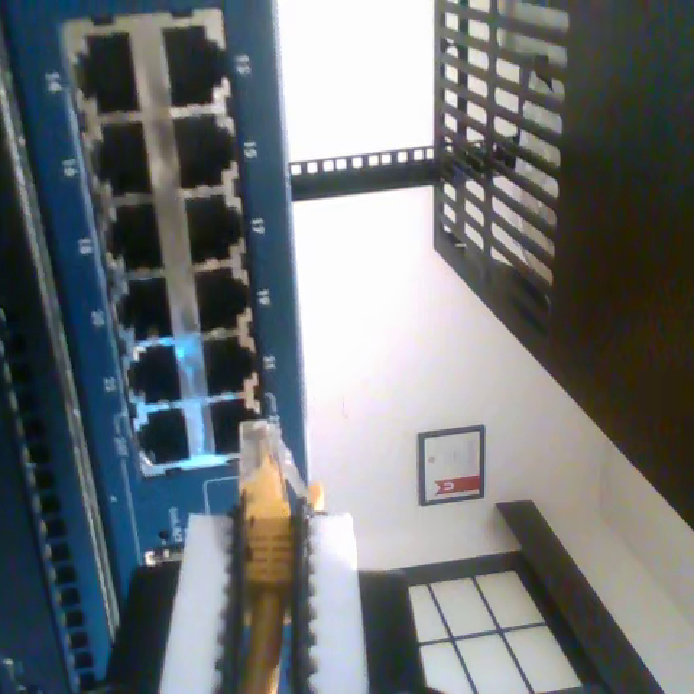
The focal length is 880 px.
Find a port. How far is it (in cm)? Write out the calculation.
Pixel: (204, 143)
Opposite edges: (201, 115), (209, 186)
Span in pixels = √((209 - 201)² + (186 - 115)²) = 71 px
Actual span ≈ 1.2 cm
Depth = focal length × actual span / span in pixels = 880 × 1.2 / 71 = 14.9 cm
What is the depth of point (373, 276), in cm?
402.0
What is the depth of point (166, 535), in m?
0.181
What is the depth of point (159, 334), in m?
0.163
